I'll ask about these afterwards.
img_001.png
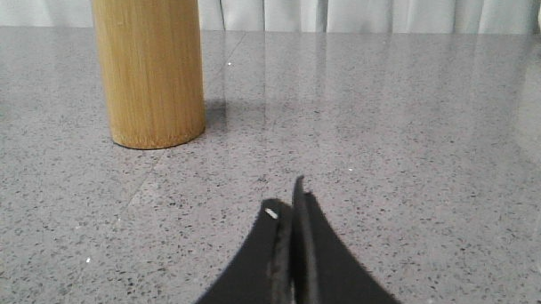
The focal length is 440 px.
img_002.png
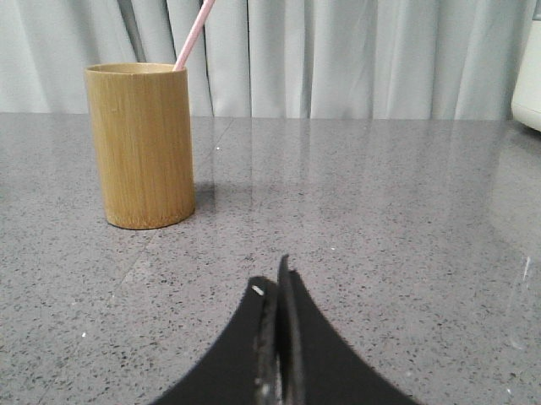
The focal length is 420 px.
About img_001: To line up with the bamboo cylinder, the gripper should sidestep left.
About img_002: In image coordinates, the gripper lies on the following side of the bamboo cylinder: right.
